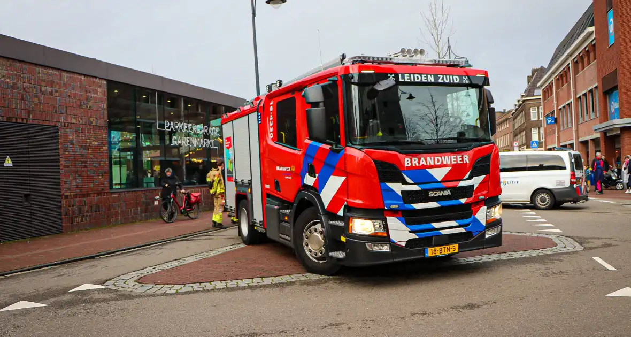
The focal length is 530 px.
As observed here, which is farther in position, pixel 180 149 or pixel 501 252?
pixel 180 149

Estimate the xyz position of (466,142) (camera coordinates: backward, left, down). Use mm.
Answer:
(-6586, -1886, -332)

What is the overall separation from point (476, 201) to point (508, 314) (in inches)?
76.8

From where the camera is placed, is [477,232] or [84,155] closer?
[477,232]

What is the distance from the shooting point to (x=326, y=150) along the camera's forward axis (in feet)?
21.7

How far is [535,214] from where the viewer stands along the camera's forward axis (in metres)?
15.2

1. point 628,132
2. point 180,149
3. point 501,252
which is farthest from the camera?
point 628,132

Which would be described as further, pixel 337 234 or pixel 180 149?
pixel 180 149

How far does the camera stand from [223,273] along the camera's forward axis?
759cm

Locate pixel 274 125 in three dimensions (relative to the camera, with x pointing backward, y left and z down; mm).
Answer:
(-8320, 647, -673)

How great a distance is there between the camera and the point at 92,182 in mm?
14766

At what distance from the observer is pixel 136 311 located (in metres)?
5.61

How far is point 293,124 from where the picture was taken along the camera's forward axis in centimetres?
758

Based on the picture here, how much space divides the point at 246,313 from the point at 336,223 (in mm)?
1722

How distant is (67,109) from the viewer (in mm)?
14172

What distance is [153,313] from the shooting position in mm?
5477

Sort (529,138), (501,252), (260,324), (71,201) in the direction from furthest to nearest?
1. (529,138)
2. (71,201)
3. (501,252)
4. (260,324)

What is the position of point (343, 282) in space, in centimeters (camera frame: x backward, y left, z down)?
(-668, -35, 144)

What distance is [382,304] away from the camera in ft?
18.0

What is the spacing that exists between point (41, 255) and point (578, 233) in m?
10.6

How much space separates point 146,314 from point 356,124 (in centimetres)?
311

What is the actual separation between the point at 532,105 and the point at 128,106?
6383 cm

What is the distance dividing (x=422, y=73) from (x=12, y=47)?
10.6 m
